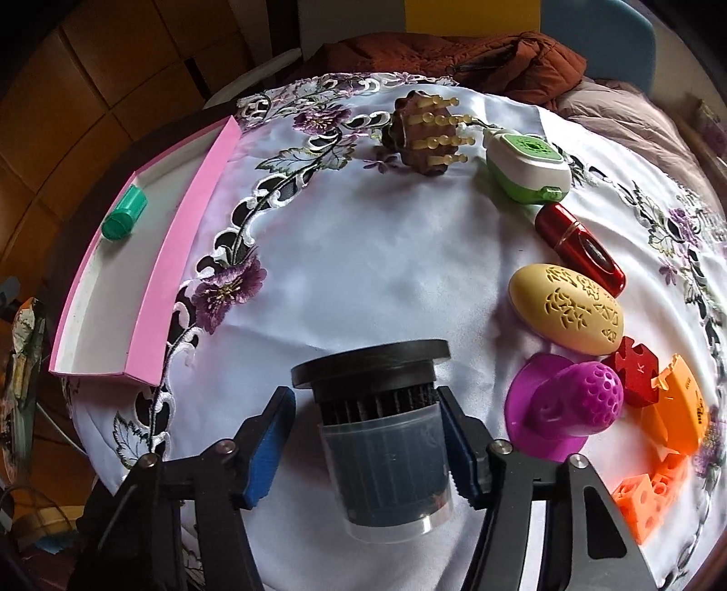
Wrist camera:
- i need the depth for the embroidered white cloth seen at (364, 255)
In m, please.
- Close to 0.156m.
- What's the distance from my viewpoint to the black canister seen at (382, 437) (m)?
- It's 0.077m away.
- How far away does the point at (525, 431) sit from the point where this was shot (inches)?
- Its depth is about 4.1in.
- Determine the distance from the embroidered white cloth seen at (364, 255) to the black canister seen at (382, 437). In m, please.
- Roughly 0.106m in a straight line.
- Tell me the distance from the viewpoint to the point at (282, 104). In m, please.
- Roughly 0.272m from the viewpoint.
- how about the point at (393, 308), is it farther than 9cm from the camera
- Yes.
